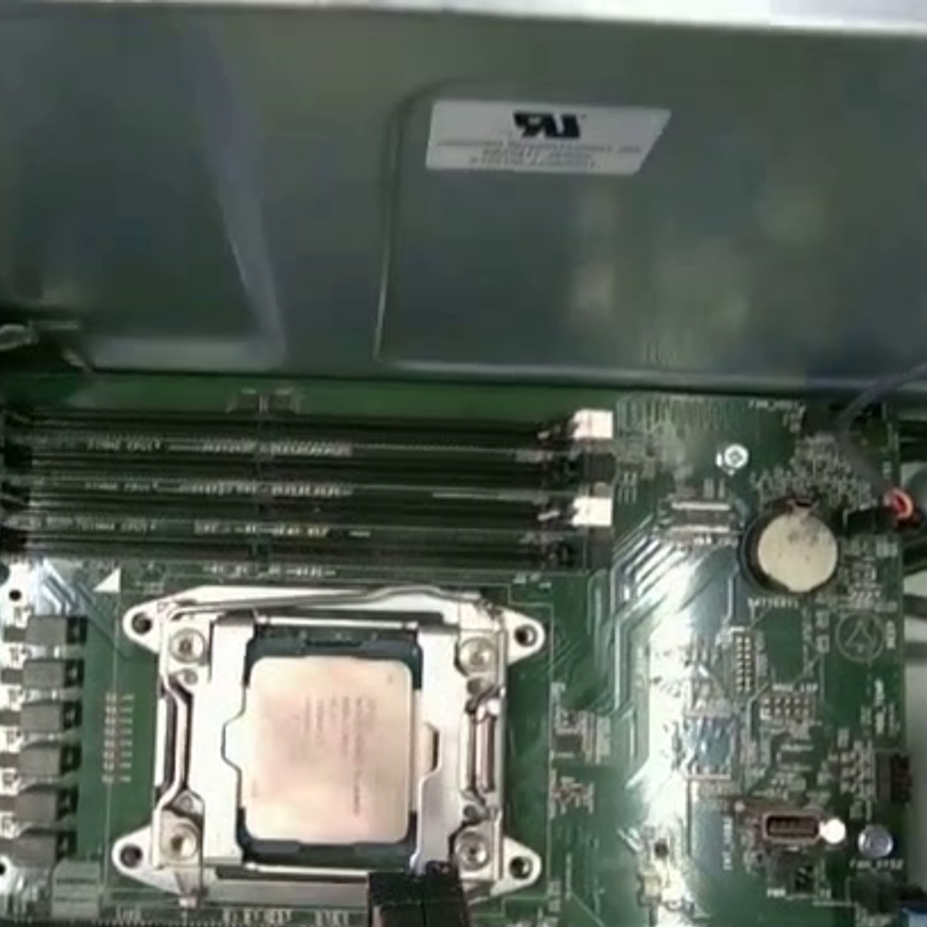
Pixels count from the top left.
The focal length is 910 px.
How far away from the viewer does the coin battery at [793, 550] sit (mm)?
In this image, the depth of the coin battery at [793, 550] is roughly 221 mm.
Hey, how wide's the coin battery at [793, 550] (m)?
A grasp on the coin battery at [793, 550] requires a jaw opening of about 0.024 m.
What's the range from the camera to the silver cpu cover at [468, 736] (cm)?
The z-distance from the camera to the silver cpu cover at [468, 736] is 21.5 cm.
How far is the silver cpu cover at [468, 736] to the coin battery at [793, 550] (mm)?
The vector from the silver cpu cover at [468, 736] to the coin battery at [793, 550] has a length of 92 mm.
